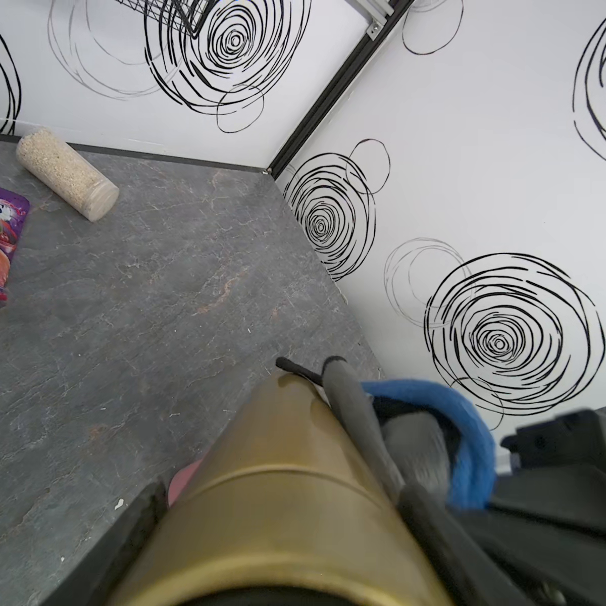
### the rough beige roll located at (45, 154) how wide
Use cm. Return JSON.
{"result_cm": 6}

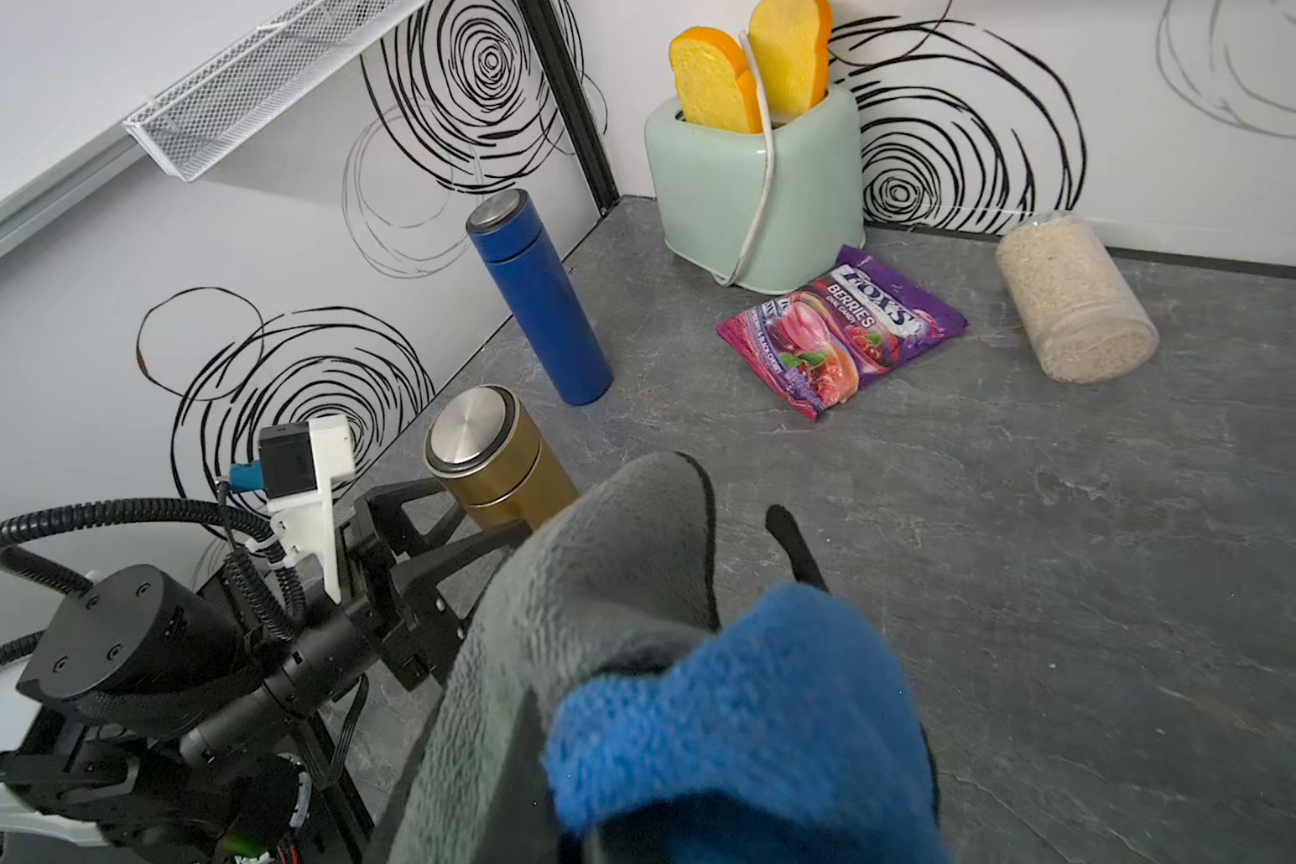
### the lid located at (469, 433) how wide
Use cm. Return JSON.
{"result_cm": 6}

